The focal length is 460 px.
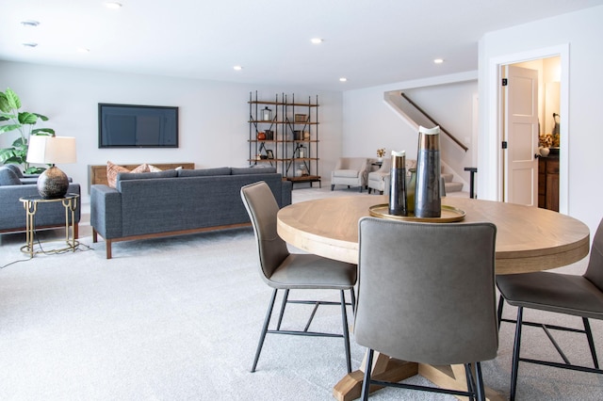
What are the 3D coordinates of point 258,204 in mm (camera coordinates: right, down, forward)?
(-194, 19, 2059)

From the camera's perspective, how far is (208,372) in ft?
6.66

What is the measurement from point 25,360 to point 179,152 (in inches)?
273

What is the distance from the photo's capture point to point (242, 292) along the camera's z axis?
10.3ft

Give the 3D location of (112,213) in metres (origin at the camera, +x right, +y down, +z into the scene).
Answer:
(-1.69, 0.11, 4.09)

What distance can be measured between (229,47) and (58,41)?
6.88 feet

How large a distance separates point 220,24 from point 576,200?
4106 millimetres

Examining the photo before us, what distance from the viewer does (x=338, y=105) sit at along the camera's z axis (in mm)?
10906

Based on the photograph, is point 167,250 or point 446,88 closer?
point 167,250

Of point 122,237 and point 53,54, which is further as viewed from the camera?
point 53,54

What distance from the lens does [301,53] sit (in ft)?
20.9

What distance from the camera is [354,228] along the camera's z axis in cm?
171

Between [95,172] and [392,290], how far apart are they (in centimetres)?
742

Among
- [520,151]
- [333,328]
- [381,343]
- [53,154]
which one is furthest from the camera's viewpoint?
[520,151]

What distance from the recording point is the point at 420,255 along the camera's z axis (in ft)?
4.02

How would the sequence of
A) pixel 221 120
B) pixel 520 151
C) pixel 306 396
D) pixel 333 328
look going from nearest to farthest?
pixel 306 396 < pixel 333 328 < pixel 520 151 < pixel 221 120

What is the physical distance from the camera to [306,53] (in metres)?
6.37

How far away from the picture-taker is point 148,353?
2.21 m

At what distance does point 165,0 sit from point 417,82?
6090 mm

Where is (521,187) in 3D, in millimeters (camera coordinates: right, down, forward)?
(2616, -151, 5422)

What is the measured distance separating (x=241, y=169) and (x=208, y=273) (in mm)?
1622

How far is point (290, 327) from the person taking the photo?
2.53m

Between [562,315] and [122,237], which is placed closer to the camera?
[562,315]
